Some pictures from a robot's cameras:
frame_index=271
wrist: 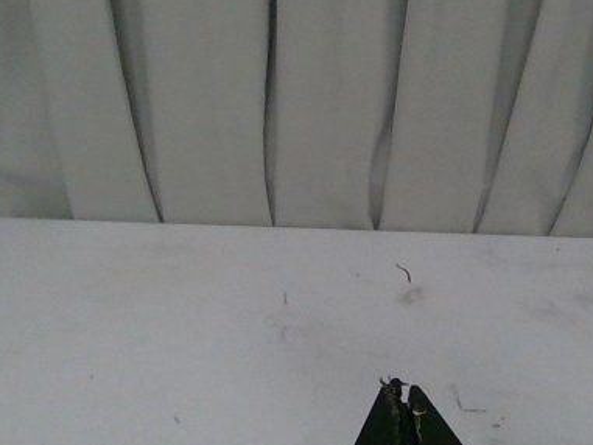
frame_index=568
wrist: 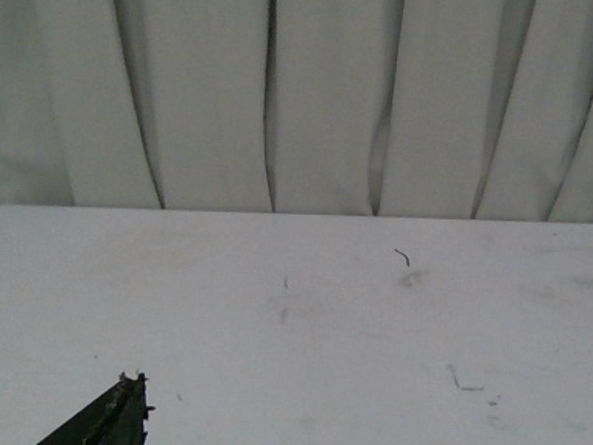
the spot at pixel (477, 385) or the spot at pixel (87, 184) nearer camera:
The spot at pixel (477, 385).
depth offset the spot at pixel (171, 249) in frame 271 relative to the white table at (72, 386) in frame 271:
0.179 meters.
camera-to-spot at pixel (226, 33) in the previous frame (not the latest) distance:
0.574 meters.
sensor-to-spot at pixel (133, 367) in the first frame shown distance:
0.498 meters.
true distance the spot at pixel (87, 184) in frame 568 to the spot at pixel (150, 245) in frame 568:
0.112 meters.
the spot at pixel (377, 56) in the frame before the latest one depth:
0.578 meters.
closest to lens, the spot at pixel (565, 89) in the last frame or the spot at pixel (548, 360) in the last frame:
The spot at pixel (548, 360) in the last frame.
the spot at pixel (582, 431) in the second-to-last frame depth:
0.431 meters.
